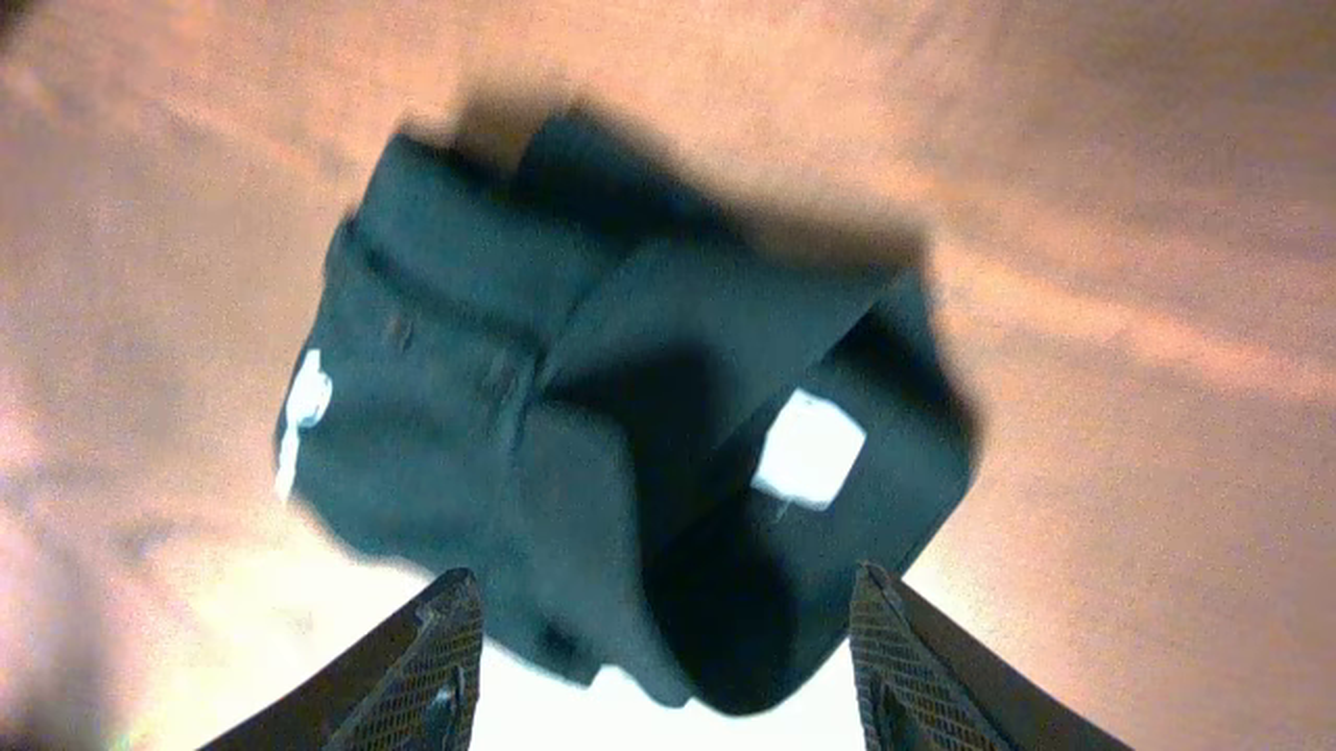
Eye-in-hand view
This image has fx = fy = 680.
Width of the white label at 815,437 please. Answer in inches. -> approximately 1 in
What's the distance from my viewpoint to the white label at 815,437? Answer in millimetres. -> approximately 212 mm
